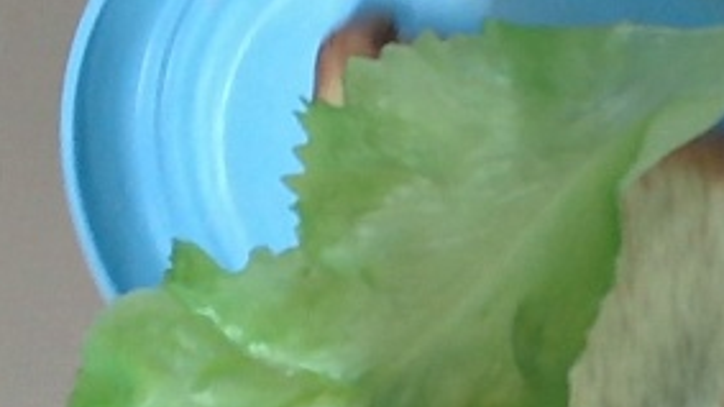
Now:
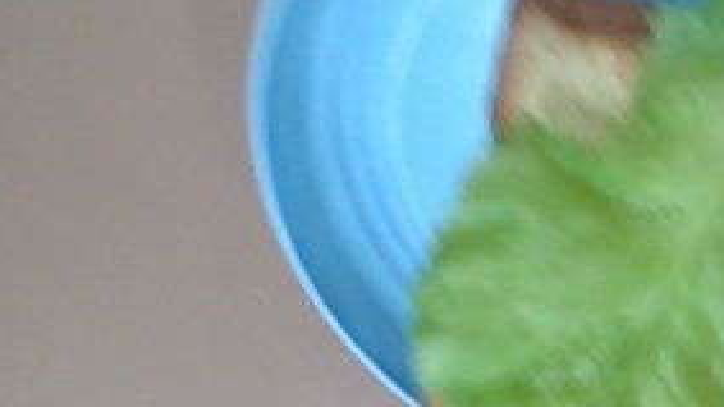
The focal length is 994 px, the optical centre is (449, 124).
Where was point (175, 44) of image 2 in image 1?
[19, 105]
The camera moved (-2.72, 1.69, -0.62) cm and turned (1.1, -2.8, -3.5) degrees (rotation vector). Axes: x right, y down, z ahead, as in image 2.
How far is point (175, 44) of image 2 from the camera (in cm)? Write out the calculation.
In image 1: (19, 105)
Lens distortion: small
Corrected for the turn = (19, 105) rotated by (-1.1, 2.8, 3.5) degrees = (77, 100)
Disparity in x = 77 − 175 = -98 px
Pixels from centre = 77 − 449 = -372 px
Depth = (focal length × move right − pixels from centre × move ahead) / disparity = (994 × (-2.72) − (-372) × (-0.62)) / (-98) = (-2703.68 − 230.64) / (-98) = -2934.32 / (-98) = 29.9 cm
